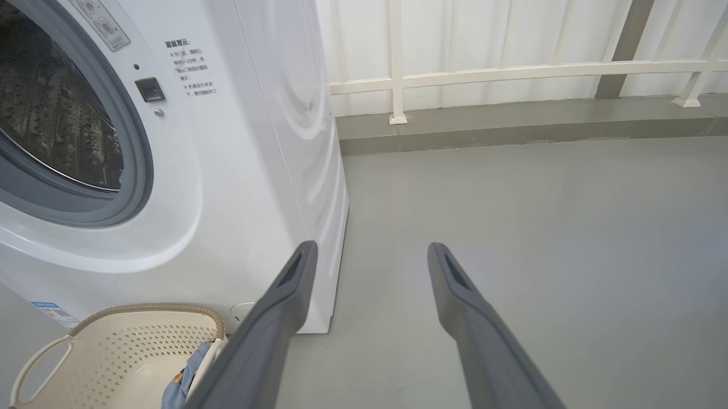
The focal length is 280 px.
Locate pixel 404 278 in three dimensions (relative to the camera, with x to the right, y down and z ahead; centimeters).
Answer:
(9.0, 16.0, 61.9)

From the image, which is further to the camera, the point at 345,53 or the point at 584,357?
the point at 345,53

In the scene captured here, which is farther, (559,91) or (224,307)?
(559,91)

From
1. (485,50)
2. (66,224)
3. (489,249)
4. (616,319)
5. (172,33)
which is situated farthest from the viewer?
(485,50)

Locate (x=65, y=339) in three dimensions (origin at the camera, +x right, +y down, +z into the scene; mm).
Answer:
(-474, 214, 423)

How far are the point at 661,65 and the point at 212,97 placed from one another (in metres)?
1.424

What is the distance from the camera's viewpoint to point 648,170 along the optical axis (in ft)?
2.651

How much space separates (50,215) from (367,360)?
53.0 centimetres

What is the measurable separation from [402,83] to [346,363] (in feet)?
3.069

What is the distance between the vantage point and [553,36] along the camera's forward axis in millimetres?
956

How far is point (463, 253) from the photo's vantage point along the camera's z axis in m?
0.653

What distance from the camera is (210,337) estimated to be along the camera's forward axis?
48.2cm

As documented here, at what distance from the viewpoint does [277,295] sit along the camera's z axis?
0.265 ft

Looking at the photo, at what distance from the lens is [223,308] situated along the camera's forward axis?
0.471m

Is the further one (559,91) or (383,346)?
(559,91)

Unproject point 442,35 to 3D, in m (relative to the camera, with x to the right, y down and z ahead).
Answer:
(0.278, -0.599, 0.988)

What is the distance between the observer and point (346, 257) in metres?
0.688

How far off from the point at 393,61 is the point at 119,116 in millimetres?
901

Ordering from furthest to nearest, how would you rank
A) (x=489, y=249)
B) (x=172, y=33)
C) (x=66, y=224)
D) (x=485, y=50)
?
1. (x=485, y=50)
2. (x=489, y=249)
3. (x=66, y=224)
4. (x=172, y=33)

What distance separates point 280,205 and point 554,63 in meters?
1.139

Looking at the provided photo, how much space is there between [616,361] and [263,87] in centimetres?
64.5

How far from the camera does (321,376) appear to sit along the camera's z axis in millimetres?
474

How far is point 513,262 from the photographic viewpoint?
61.7cm
